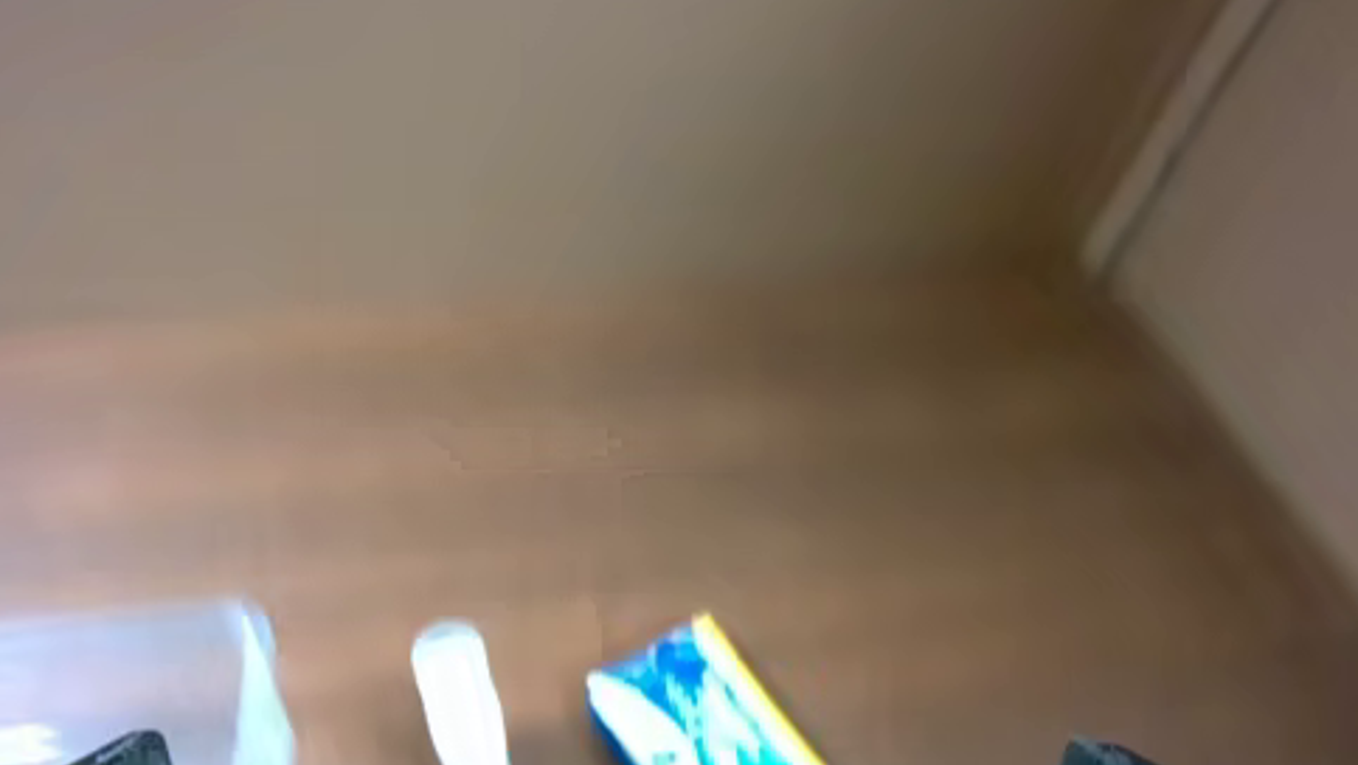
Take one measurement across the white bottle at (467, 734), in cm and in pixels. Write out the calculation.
Physical size: about 3.0 cm
Opposite edges: (433, 744), (501, 726)
Size in the image = sqrt((501 - 433)^2 + (744 - 726)^2) = 70 px
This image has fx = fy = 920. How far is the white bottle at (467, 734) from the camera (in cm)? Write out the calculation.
Distance = focal length * physical size / size in the image = 920 * 3.0 / 70 = 39.4 cm
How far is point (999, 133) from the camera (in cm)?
70.6
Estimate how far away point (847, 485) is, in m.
0.618
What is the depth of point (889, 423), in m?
0.658
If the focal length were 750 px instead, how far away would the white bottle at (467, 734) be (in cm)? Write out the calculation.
Distance = focal length * physical size / size in the image = 750 * 3.0 / 70 = 32.1 cm
